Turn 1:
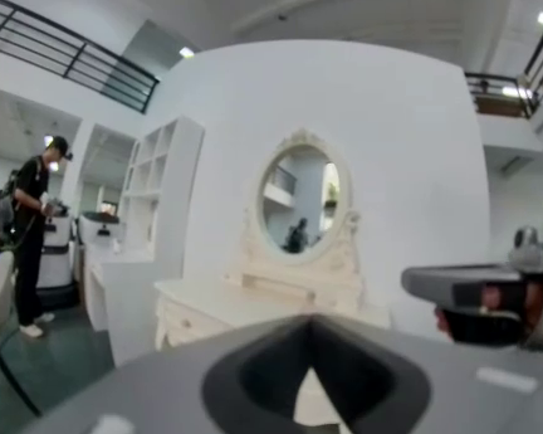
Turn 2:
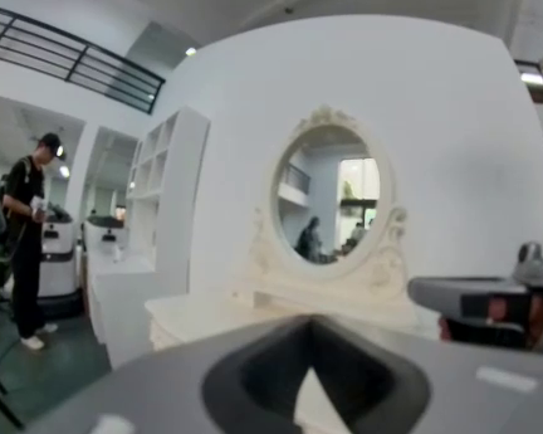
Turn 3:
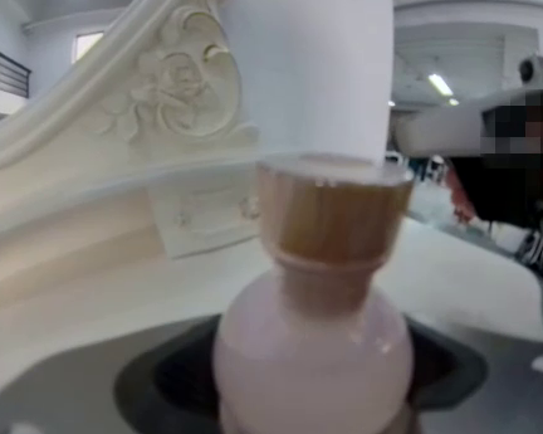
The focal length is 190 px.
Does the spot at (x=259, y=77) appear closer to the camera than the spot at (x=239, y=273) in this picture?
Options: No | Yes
No

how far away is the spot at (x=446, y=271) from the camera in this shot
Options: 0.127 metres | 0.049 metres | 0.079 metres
0.127 metres

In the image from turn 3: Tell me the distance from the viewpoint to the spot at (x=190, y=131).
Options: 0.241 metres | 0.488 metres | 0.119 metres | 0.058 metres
0.241 metres

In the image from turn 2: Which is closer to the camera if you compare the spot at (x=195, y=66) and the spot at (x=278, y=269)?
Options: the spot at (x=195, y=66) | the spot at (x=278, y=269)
the spot at (x=278, y=269)

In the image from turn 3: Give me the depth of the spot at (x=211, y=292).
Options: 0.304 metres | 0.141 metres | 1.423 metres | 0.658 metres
0.141 metres

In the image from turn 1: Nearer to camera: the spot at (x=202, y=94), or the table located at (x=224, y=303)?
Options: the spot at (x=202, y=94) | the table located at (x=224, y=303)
the table located at (x=224, y=303)

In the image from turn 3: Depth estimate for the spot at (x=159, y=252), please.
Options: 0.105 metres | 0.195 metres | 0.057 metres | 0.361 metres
0.195 metres

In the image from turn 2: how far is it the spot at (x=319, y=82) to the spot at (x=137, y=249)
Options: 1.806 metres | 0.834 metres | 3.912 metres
1.806 metres

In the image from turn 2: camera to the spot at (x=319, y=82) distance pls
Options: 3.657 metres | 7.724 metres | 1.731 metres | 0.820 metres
0.820 metres

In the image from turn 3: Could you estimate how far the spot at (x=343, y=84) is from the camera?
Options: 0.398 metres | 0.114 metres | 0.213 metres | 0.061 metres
0.398 metres

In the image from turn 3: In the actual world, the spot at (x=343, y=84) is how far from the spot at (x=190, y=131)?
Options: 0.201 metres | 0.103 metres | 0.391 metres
0.391 metres

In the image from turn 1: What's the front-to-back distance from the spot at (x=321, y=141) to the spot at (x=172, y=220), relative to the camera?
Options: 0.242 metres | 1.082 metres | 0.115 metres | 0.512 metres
0.512 metres

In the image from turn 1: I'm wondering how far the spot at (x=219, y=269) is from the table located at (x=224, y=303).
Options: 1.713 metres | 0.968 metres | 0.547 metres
0.547 metres

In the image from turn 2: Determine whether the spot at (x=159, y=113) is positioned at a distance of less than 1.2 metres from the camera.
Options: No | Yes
No

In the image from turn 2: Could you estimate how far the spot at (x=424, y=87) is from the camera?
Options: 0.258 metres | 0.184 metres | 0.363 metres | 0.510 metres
0.510 metres

